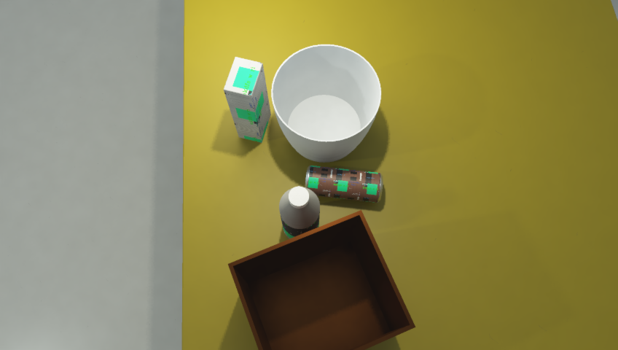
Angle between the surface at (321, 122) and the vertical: 90 degrees
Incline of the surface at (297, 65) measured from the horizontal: 85 degrees
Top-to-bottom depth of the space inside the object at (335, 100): 139 millimetres
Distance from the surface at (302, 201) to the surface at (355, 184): 166 millimetres
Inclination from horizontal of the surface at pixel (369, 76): 87 degrees
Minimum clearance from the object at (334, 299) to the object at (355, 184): 63 millimetres
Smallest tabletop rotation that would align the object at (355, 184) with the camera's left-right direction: 7 degrees
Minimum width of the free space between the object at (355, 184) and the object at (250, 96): 106 millimetres
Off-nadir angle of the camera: 20 degrees
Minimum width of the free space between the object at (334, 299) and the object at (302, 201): 23 millimetres
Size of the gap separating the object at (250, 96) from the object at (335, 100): 16 millimetres
